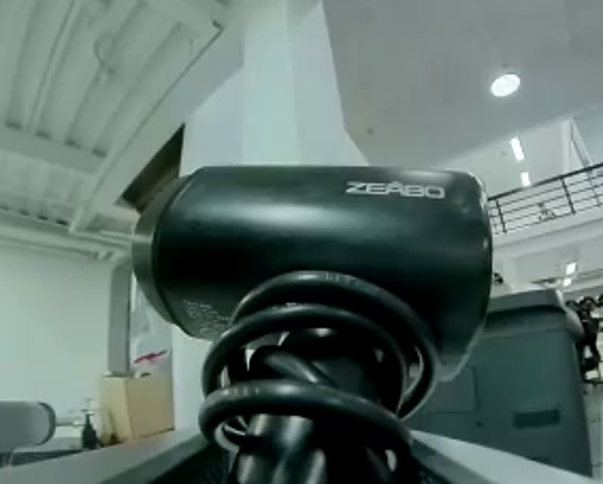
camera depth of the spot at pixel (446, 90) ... 15.7 feet
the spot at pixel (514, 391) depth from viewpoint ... 2.2 feet
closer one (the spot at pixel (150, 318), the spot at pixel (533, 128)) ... The spot at pixel (150, 318)
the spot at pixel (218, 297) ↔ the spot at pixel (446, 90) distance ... 19.1 feet
